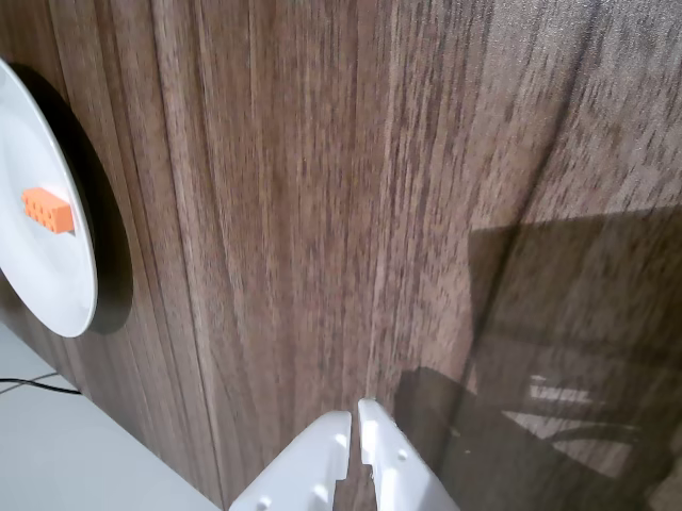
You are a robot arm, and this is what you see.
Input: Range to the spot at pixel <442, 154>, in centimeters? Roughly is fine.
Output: The spot at pixel <442, 154> sits about 10 cm away.
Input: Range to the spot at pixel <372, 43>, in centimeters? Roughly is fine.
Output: The spot at pixel <372, 43> sits about 10 cm away.
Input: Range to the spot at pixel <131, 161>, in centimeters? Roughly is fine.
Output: The spot at pixel <131, 161> sits about 19 cm away.
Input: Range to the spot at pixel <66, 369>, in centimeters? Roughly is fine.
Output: The spot at pixel <66, 369> sits about 39 cm away.
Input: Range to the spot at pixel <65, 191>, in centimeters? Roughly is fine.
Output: The spot at pixel <65, 191> sits about 23 cm away.
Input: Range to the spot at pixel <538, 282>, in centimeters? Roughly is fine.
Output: The spot at pixel <538, 282> sits about 10 cm away.
